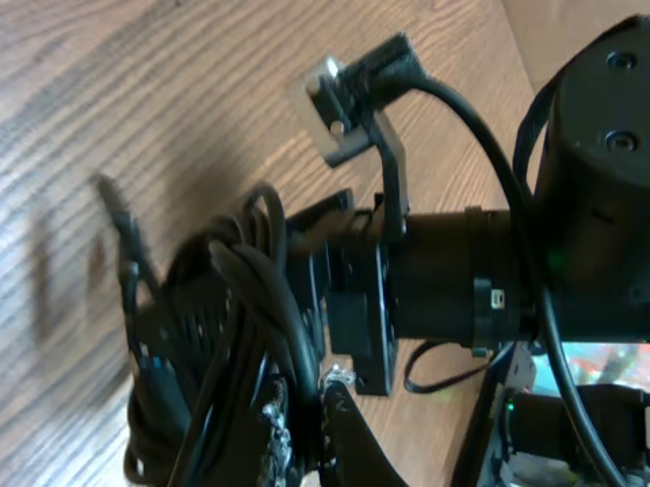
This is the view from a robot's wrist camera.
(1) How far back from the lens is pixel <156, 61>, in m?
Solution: The camera is 0.254 m from pixel <156, 61>.
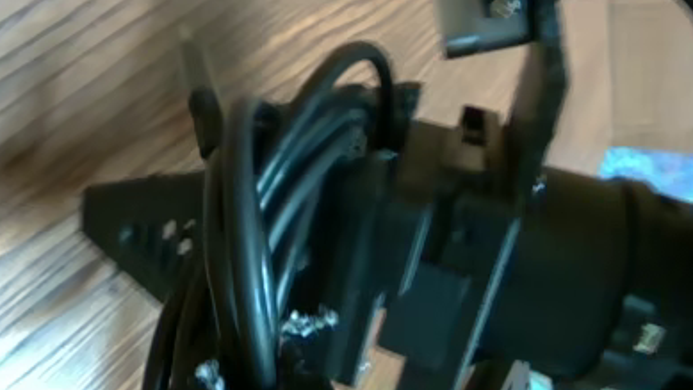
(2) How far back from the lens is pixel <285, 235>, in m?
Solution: The camera is 0.121 m from pixel <285, 235>.
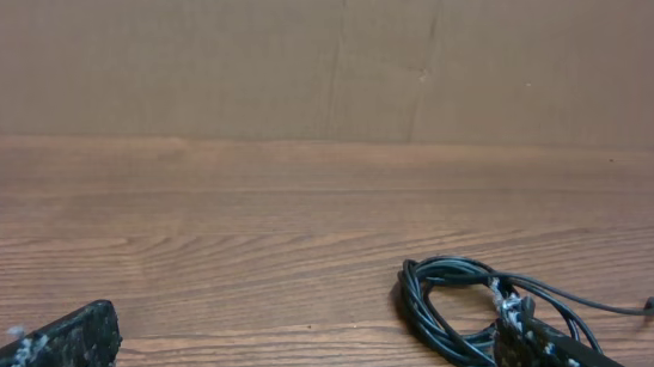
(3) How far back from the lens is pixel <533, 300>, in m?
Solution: The camera is 0.357 m from pixel <533, 300>.
